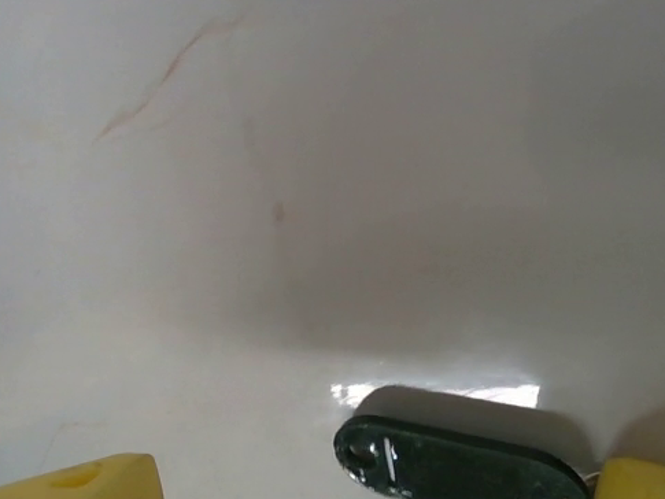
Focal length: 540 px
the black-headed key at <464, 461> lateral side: right
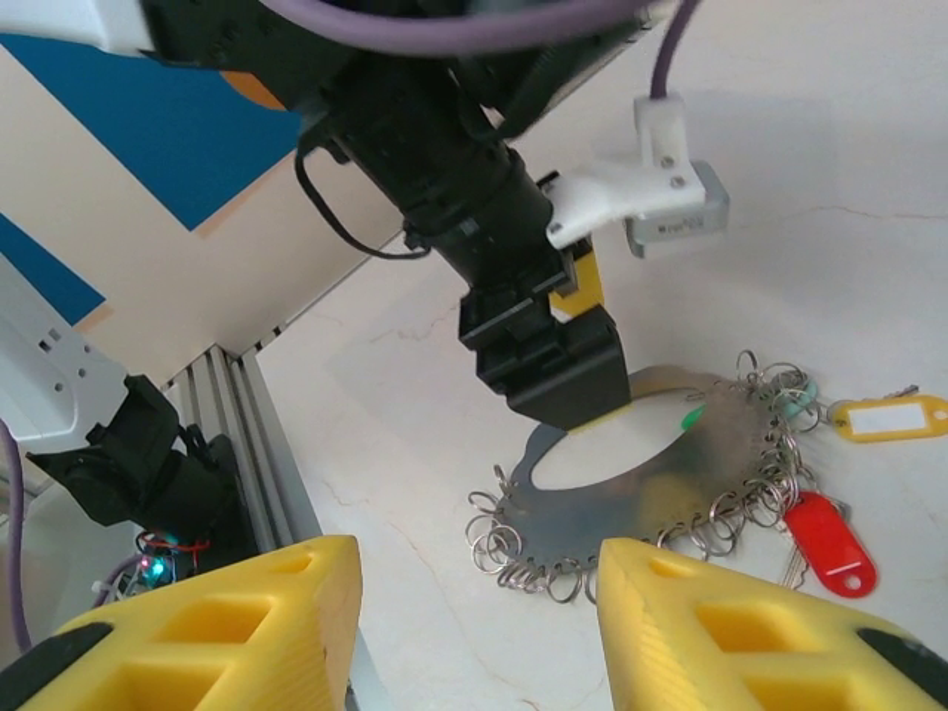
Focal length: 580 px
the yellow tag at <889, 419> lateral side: right
